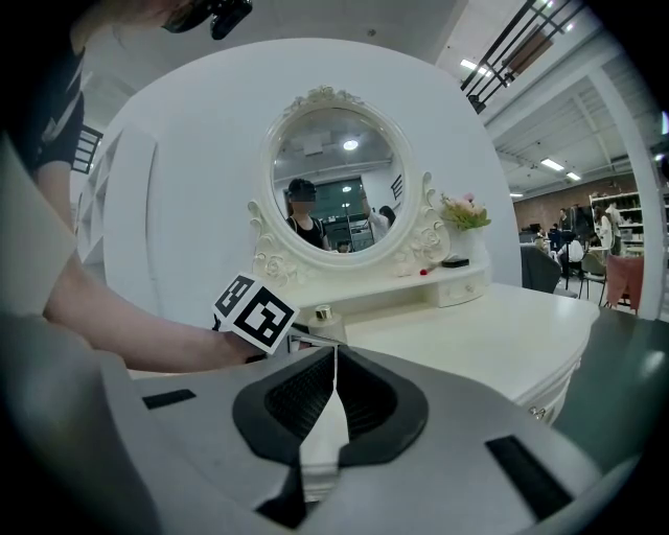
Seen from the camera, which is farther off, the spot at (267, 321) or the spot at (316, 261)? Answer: It would be the spot at (316, 261).
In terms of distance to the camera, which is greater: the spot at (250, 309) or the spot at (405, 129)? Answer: I'd go with the spot at (405, 129).
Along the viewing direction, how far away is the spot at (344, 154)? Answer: About 49.6 cm.
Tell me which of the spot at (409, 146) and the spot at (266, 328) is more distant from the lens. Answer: The spot at (409, 146) is further.
